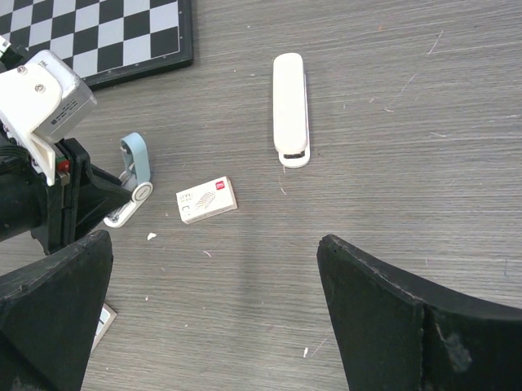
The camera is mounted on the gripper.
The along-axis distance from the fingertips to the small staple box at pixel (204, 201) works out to 5.3 inches.
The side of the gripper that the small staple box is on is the left.
